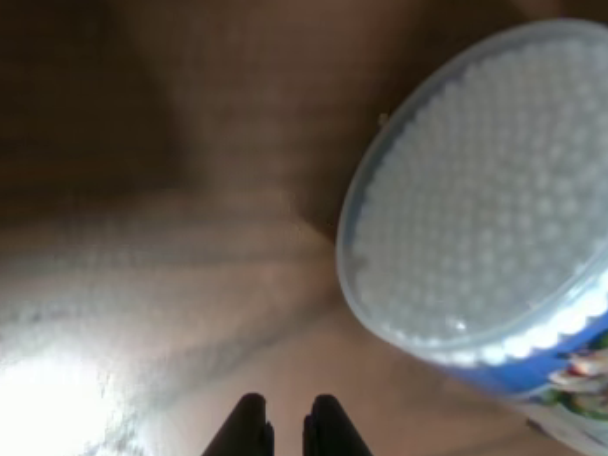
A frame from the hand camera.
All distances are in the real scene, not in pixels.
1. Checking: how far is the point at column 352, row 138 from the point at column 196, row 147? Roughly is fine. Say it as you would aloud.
Four centimetres
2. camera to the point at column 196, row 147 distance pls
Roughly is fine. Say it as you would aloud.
Thirteen centimetres
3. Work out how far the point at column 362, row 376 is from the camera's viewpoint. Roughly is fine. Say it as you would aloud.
Seventeen centimetres
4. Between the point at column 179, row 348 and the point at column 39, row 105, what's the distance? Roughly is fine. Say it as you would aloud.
Six centimetres
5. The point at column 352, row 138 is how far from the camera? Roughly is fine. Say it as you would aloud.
Fifteen centimetres
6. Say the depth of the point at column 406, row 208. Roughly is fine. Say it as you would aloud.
Thirteen centimetres
